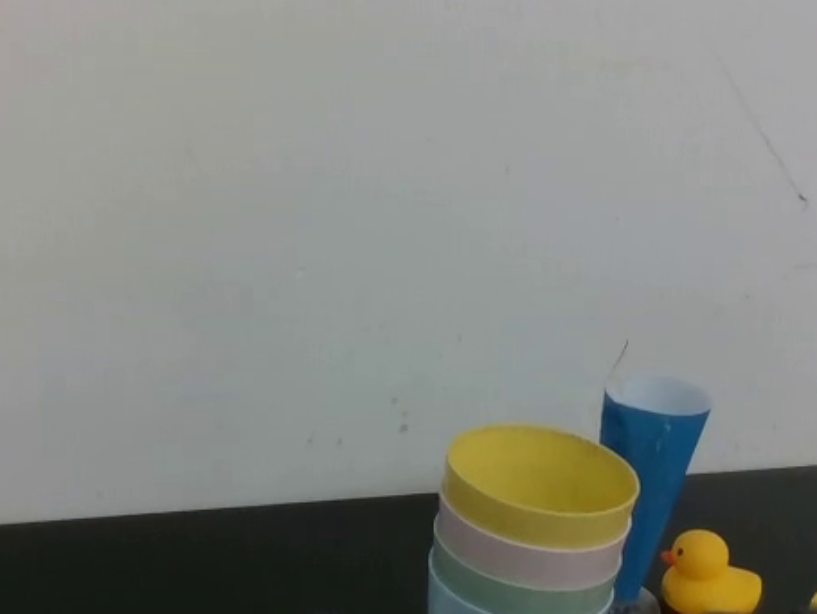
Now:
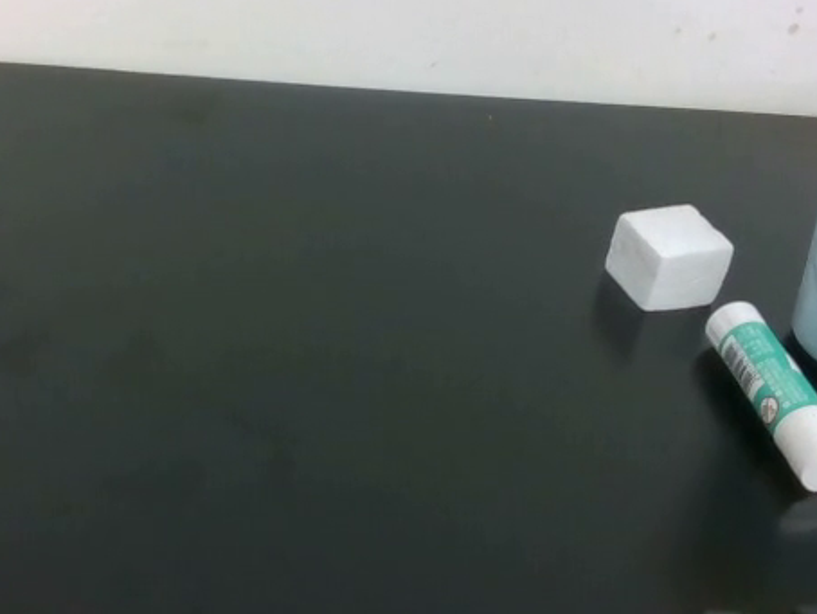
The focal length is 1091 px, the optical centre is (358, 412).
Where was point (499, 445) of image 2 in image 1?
out of view
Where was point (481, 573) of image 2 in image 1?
out of view
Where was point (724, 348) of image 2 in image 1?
out of view
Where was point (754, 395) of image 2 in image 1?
out of view
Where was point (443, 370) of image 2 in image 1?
out of view
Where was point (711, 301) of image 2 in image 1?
out of view
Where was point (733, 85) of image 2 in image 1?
[364, 476]
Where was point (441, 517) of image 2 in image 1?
out of view
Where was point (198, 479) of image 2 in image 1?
out of view
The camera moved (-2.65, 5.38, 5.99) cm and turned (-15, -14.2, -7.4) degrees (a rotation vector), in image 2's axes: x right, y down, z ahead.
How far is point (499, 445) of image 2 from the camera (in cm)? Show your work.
In image 1: out of view, so can't triangulate
Depth by eye ≈ 36.9 cm
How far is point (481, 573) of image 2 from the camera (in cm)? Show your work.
In image 1: out of view, so can't triangulate
Depth by eye ≈ 32.3 cm
